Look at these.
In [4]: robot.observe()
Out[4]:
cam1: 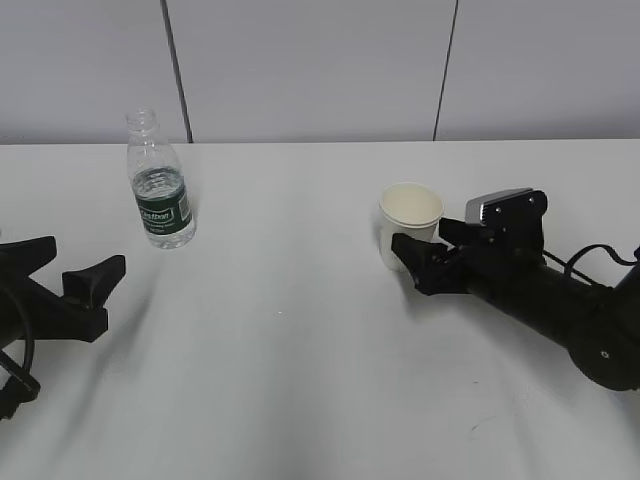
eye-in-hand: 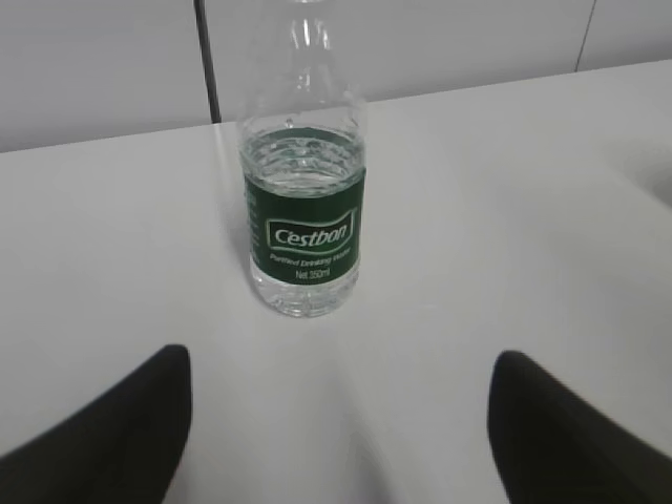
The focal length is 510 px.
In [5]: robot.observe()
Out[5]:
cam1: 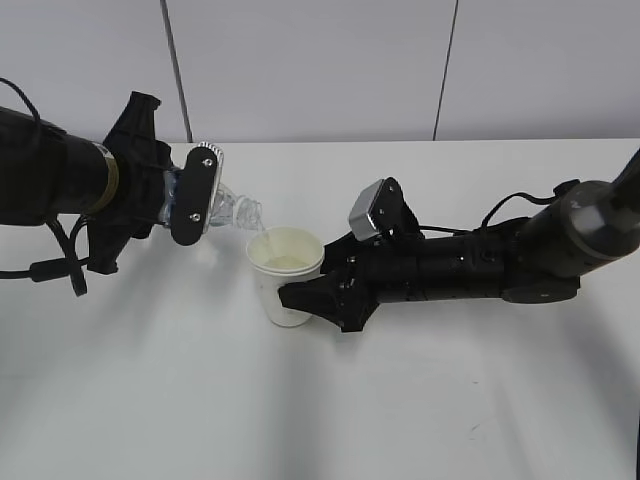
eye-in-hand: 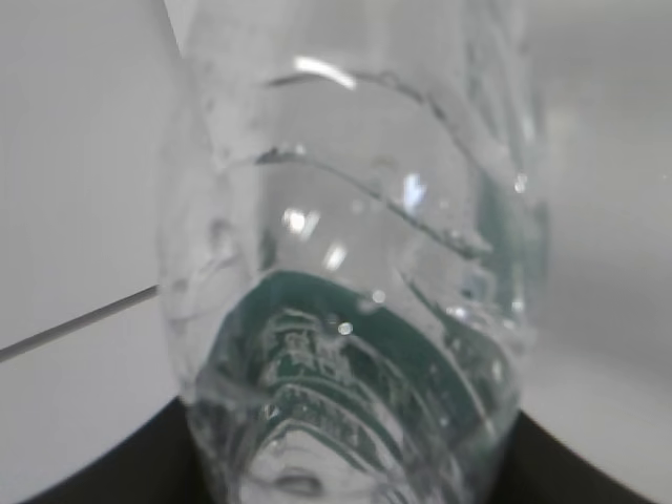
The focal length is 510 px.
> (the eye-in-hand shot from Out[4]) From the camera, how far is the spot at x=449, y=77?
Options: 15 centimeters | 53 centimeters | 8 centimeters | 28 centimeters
53 centimeters
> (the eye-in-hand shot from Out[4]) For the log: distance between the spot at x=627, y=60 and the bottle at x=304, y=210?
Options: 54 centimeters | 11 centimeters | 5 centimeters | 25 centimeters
54 centimeters
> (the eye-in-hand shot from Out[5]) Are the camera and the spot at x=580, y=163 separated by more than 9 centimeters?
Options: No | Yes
Yes
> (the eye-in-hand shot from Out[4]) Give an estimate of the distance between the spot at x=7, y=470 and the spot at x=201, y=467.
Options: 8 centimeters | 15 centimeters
15 centimeters
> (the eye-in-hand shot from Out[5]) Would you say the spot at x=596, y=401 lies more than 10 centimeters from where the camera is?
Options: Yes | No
Yes
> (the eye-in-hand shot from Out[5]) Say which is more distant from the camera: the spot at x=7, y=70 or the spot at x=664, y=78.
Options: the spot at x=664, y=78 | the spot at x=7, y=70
the spot at x=7, y=70
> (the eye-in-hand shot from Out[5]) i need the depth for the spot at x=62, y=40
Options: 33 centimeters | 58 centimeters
33 centimeters
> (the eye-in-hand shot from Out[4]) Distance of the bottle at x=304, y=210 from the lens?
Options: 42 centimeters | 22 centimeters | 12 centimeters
22 centimeters
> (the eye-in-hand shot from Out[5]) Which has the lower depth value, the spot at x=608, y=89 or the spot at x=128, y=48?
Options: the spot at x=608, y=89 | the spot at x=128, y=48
the spot at x=608, y=89
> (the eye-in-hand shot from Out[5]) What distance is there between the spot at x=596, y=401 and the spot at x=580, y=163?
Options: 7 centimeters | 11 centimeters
11 centimeters
